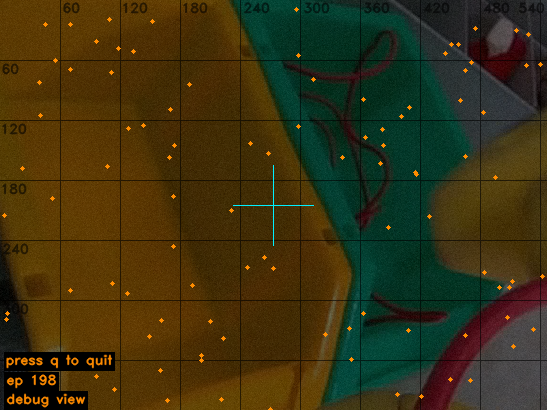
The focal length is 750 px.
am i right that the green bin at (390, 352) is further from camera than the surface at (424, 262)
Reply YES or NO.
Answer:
NO
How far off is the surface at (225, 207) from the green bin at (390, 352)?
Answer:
The surface at (225, 207) lies at a distance from the green bin at (390, 352) of about 9.6 centimetres.
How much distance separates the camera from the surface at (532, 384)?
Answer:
The depth of the surface at (532, 384) is 43.8 centimetres.
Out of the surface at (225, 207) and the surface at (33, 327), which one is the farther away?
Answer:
When the surface at (225, 207) and the surface at (33, 327) are compared by camera distance, the farther is the surface at (225, 207).
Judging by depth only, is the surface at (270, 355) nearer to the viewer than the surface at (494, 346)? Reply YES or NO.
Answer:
YES
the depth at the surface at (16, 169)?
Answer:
The surface at (16, 169) sits 23.1 centimetres from the camera.
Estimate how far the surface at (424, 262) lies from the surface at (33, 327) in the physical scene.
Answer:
The distance of the surface at (33, 327) from the surface at (424, 262) is about 23.5 centimetres.
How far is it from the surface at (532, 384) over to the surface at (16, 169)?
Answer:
The segment joining the surface at (532, 384) and the surface at (16, 169) has a length of 33.1 centimetres.
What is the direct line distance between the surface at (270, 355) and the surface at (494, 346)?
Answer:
The direct distance between the surface at (270, 355) and the surface at (494, 346) works out to 18.2 centimetres.
